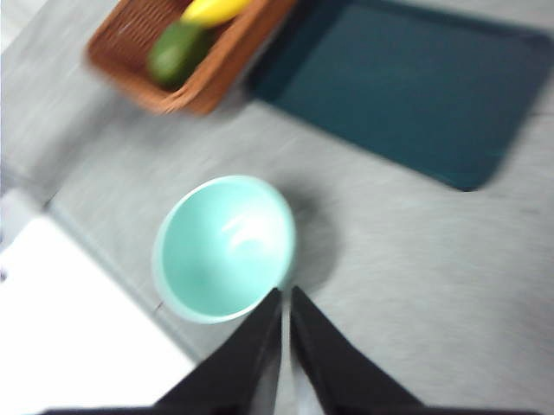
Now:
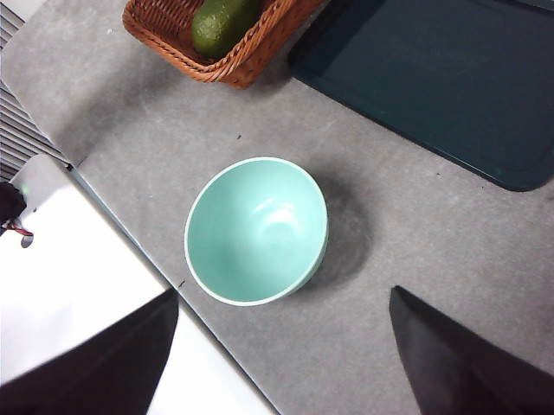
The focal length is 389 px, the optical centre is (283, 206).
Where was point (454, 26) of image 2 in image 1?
[401, 41]
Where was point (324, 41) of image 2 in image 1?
[282, 62]
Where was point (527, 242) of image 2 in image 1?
[482, 238]
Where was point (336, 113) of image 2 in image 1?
[298, 130]
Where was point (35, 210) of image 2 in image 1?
[10, 243]
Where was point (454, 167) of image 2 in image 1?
[409, 173]
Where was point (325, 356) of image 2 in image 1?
hidden
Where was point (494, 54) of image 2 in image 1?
[439, 65]
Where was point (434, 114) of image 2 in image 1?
[388, 124]
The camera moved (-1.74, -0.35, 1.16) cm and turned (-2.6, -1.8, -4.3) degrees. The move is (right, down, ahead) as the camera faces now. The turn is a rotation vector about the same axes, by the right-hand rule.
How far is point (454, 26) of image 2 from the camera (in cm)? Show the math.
Match in image 1: (401, 41)
Lens distortion: small
Without the rotation = (401, 41) rotated by (2.6, 1.8, 4.3) degrees = (430, 28)
Parallax in x = 430 - 454 = -24 px
Pixels from centre = 430 - 283 = 147 px
Depth = (focal length * move right - pixels from centre * move ahead) / parallax = (389 * (-1.74) - 147 * 1.16) / (-24) = (-676.86 - 170.52) / (-24) = -847.38 / (-24) = 35.3 cm
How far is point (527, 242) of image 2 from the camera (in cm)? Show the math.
Match in image 1: (482, 238)
Lens distortion: small
Without the rotation = (482, 238) rotated by (2.6, 1.8, 4.3) degrees = (495, 236)
Parallax in x = 495 - 527 = -32 px
Pixels from centre = 495 - 283 = 212 px
Depth = (focal length * move right - pixels from centre * move ahead) / parallax = (389 * (-1.74) - 212 * 1.16) / (-32) = (-676.86 - 245.92) / (-32) = -922.78 / (-32) = 28.8 cm
